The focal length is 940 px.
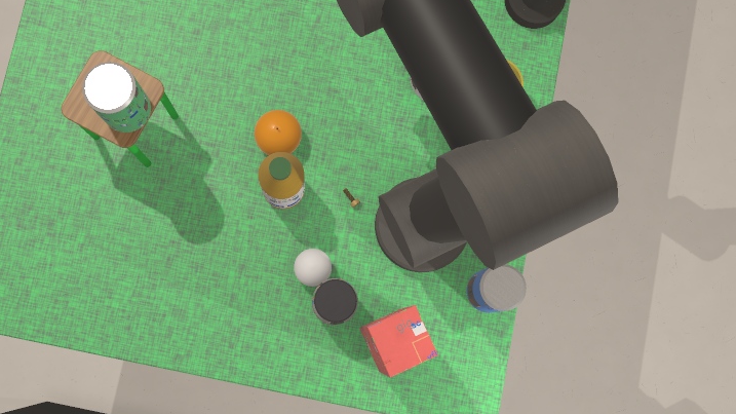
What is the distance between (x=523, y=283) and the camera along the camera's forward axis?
133.8cm

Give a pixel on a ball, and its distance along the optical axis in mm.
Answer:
(312,267), 1388 mm

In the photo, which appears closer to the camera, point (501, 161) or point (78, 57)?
point (501, 161)

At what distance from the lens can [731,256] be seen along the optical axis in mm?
2300

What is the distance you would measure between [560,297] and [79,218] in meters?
1.238

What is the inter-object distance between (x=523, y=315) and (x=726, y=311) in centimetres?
48.8

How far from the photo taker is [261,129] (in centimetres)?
140.8

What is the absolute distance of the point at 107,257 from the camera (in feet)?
4.682

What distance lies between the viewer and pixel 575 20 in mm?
2355

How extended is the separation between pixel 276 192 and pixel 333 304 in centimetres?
17.7

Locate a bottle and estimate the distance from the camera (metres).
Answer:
(281,180), 1.296 metres

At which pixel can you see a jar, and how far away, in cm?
(335, 301), 133.7 cm

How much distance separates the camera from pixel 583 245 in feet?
7.484

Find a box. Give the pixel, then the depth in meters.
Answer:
(398, 341), 1.240 meters

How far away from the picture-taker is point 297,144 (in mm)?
1426

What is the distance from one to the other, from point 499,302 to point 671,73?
125.5 cm

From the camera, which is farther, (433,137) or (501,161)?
(433,137)

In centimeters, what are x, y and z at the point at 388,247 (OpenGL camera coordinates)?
(3.1, -6.0, -142.1)

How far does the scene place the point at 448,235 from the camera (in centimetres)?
109.7

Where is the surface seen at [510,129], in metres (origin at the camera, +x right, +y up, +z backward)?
(0.121, 0.066, -0.806)
